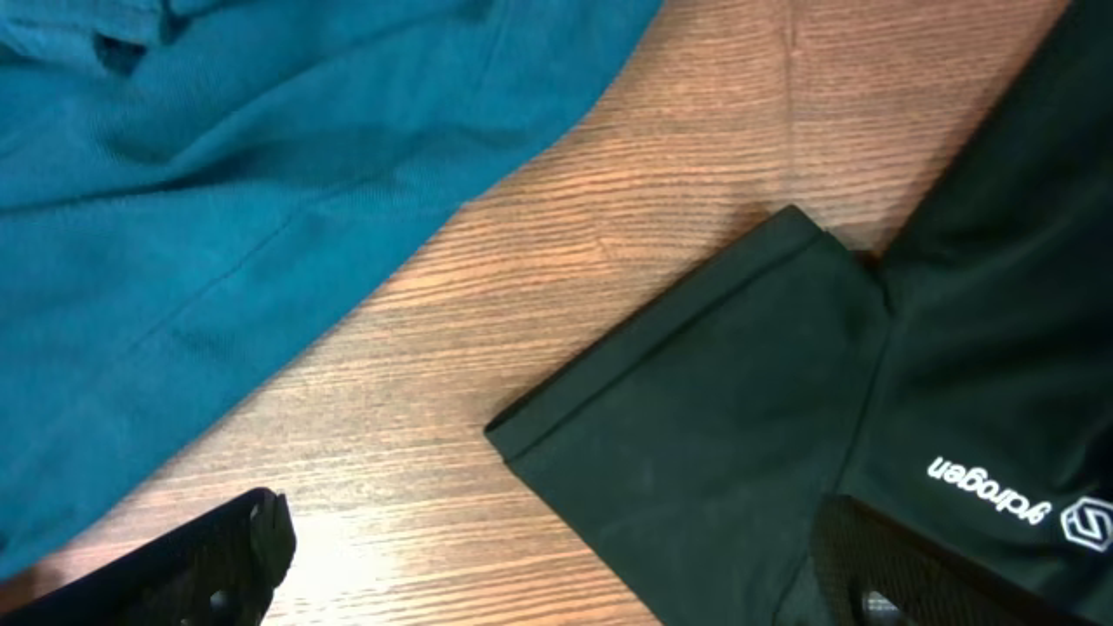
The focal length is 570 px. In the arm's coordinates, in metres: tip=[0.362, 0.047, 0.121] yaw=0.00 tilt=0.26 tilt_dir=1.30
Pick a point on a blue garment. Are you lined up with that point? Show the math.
Blue garment: pixel (230, 183)
Going straight down, the gripper lands at: (529, 338)
Gap right in the picture ≈ -0.111 m
Gap up in the picture ≈ 0.059 m
Picture right, in the arm's axes = (cos(yaw), sin(yaw)) = (cos(0.00), sin(0.00)) = (1.000, 0.000)
Picture up, in the arm's axes = (-sin(yaw), cos(yaw)) = (0.000, 1.000)
Move = gap right × picture right + gap up × picture up = -0.111 × (1.000, 0.000) + 0.059 × (0.000, 1.000) = (-0.111, 0.059) m
Goal = tip + move = (0.362, 0.047) + (-0.111, 0.059) = (0.251, 0.106) m
Length of the move = √((-0.111)² + 0.059²) = 0.126 m
Lined up (within 0.02 m)? 0.126 ≥ 0.02, so no
